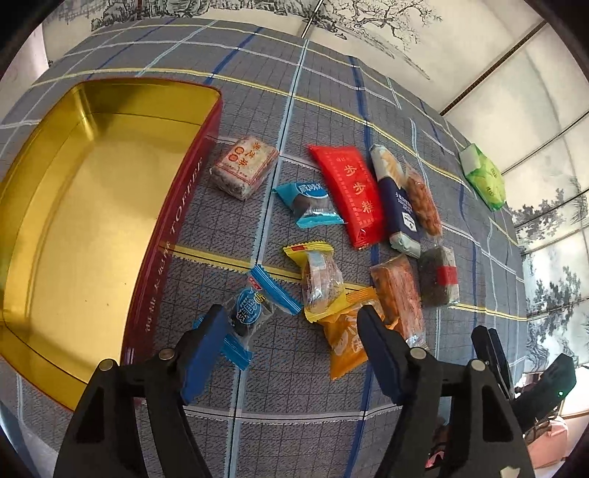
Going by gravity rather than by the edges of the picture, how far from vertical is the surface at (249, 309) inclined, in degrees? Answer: approx. 72 deg
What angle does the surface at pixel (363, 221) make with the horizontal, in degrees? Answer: approx. 8 deg
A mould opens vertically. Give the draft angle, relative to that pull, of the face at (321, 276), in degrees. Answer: approx. 77 deg
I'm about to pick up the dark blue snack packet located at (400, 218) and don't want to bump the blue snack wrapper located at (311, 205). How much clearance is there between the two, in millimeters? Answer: approx. 53 mm
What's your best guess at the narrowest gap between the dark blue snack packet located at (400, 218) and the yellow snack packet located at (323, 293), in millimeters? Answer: approx. 62 mm
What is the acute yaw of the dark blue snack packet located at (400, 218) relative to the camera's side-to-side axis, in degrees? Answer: approx. 80 deg
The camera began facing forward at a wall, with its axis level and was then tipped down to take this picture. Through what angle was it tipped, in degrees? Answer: approx. 63 deg
